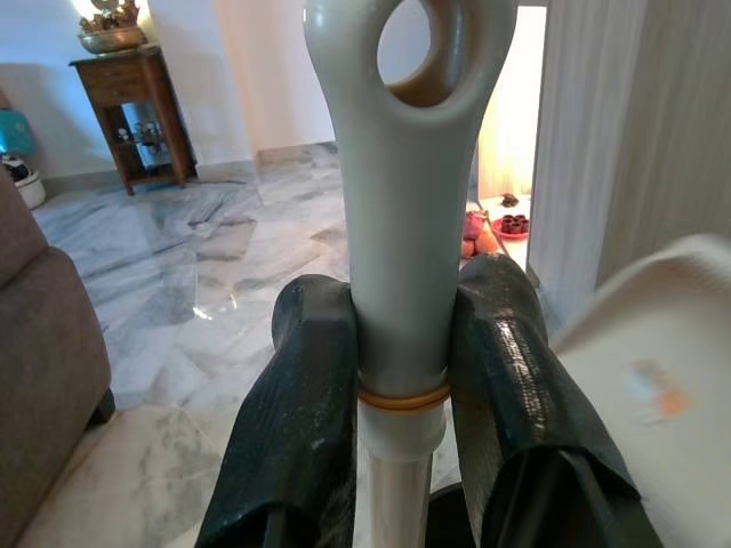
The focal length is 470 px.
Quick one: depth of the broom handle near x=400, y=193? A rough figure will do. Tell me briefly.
Looks like 7 cm.
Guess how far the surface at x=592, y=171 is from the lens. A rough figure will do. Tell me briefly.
It's 89 cm away.
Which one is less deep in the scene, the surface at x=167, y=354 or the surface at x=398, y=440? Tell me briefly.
The closer one is the surface at x=398, y=440.
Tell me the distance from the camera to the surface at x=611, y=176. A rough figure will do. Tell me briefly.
Somewhere near 83 cm.
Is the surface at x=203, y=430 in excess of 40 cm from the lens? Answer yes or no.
Yes.
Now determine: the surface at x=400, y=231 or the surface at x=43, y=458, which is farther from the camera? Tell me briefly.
The surface at x=43, y=458 is more distant.
